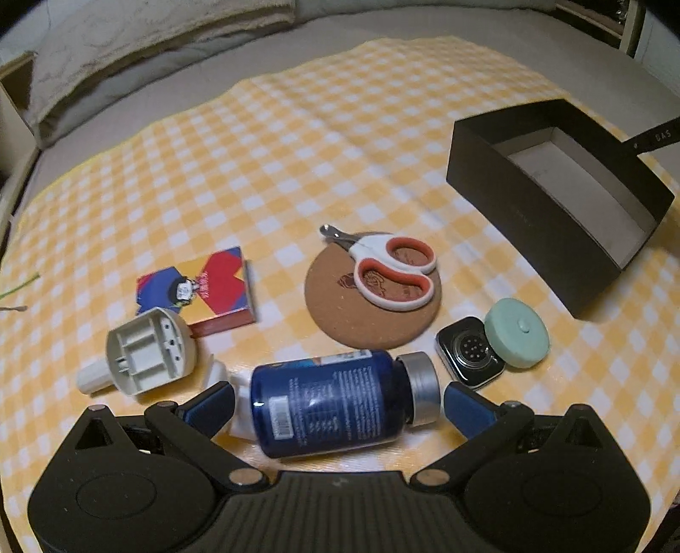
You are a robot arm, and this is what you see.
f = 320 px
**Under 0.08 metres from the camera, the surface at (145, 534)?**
Yes

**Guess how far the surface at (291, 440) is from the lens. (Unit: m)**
0.142 metres

